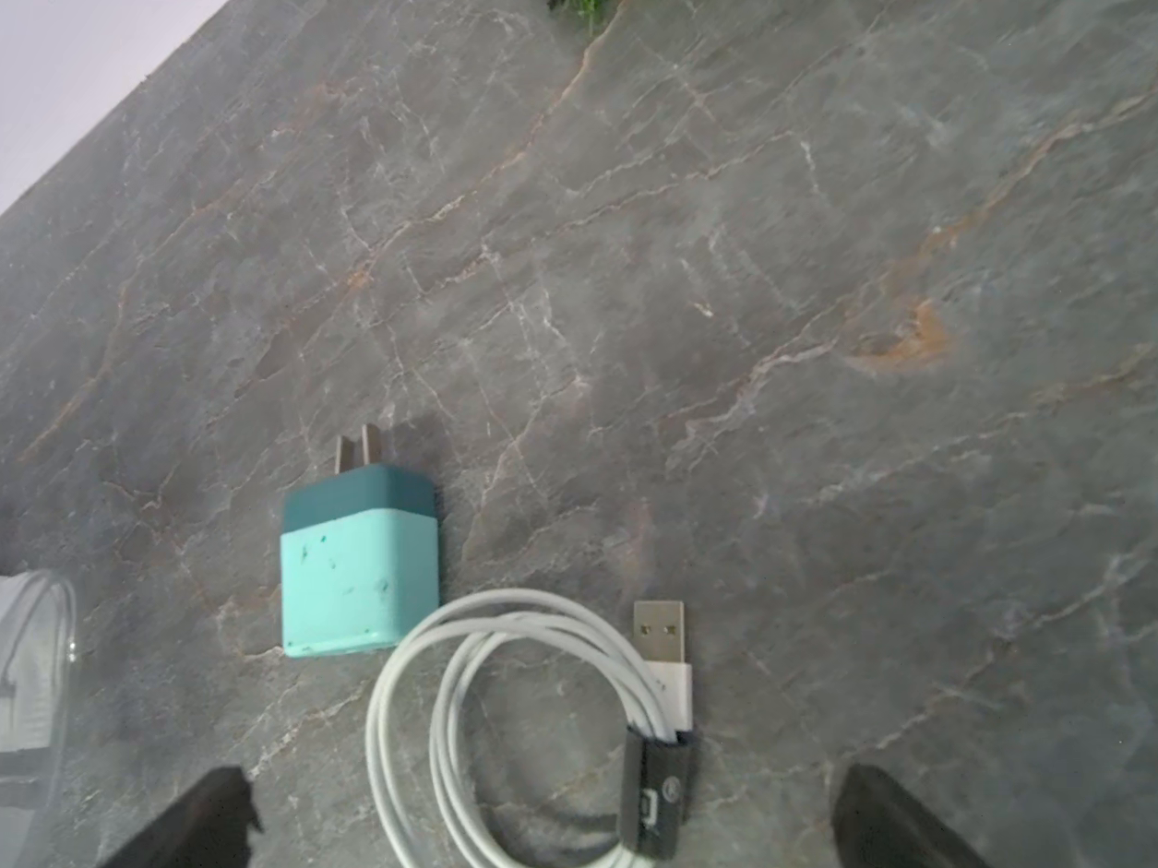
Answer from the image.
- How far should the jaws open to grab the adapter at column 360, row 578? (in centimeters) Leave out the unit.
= 4.6
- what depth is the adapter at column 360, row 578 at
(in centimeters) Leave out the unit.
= 16.4
